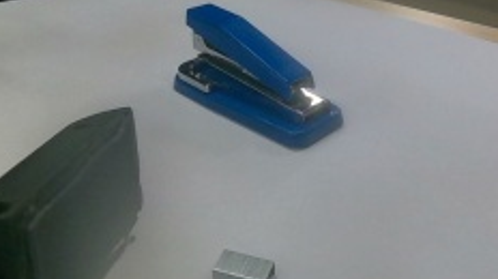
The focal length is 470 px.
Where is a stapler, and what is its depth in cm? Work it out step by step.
Pixel: (243, 78)
Edges: (237, 122), (276, 43)
Size in the image = √((276 - 237)² + (122 - 43)²) = 88 px
Real size ≈ 5.9 cm
Distance from the camera = focal length · real size / size in the image = 470 · 5.9 / 88 = 31.5 cm
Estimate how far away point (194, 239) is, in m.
0.221
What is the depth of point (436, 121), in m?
0.321
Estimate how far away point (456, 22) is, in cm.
56.4
